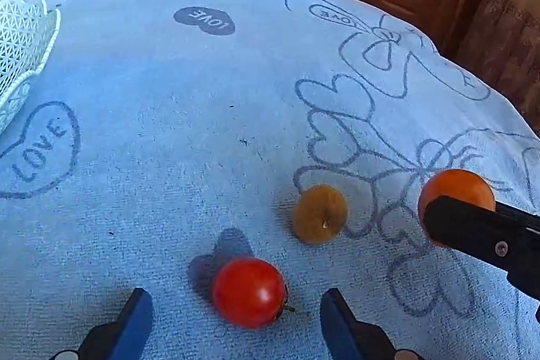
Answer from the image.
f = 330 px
- Determine whether the glossy red cherry tomato at (248, 292) is narrower than 70 mm. Answer yes or no.
- yes
